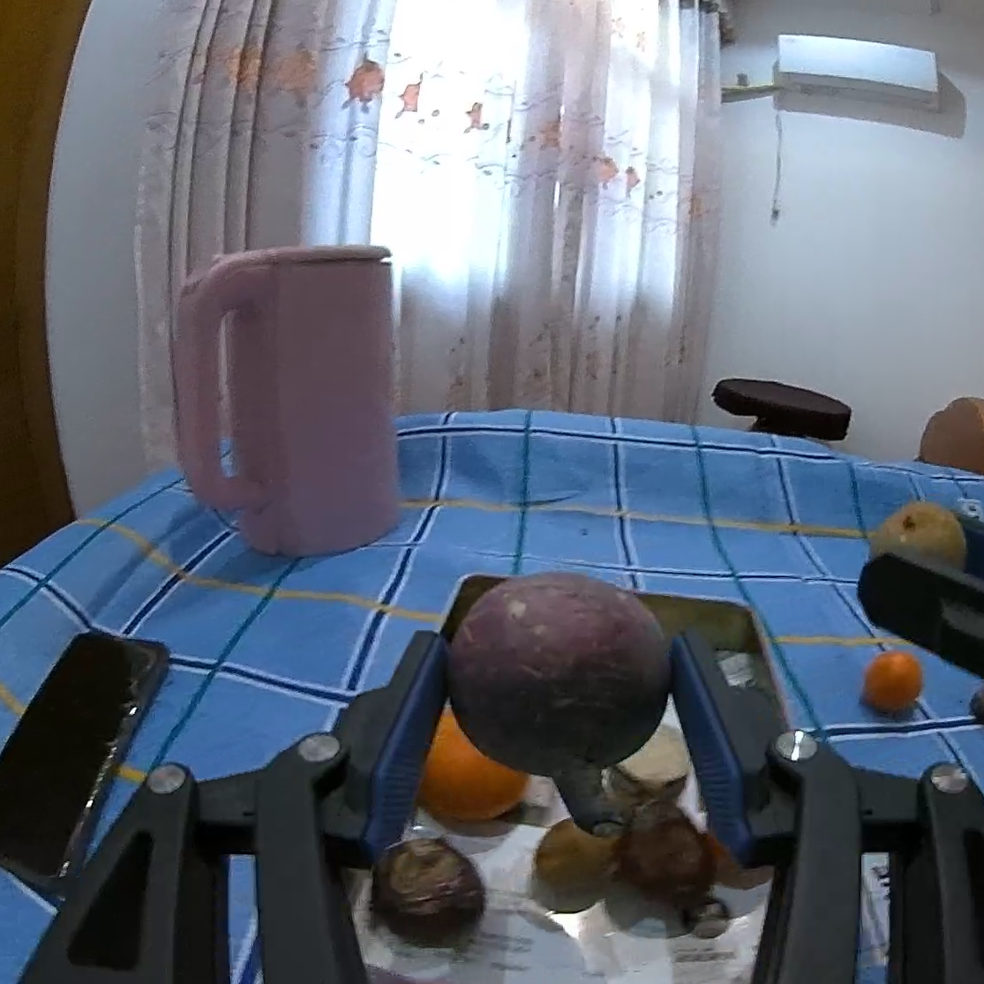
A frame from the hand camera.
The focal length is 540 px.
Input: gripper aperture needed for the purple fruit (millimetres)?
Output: ~46mm.
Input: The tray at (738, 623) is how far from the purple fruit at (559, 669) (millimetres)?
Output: ~185mm.
